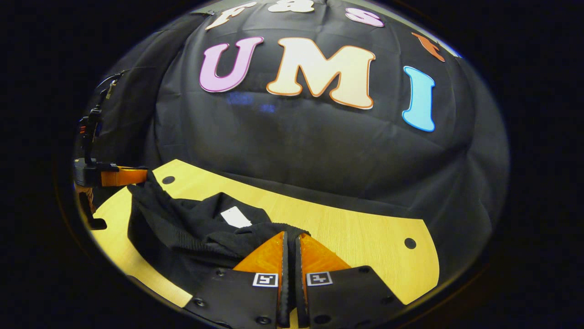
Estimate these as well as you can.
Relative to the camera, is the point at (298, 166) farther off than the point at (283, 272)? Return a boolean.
true
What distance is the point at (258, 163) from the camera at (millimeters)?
555 millimeters
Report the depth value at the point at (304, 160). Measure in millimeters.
512 millimeters
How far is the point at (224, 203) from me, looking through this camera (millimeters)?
371 millimeters
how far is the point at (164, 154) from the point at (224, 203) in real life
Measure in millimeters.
641 millimeters
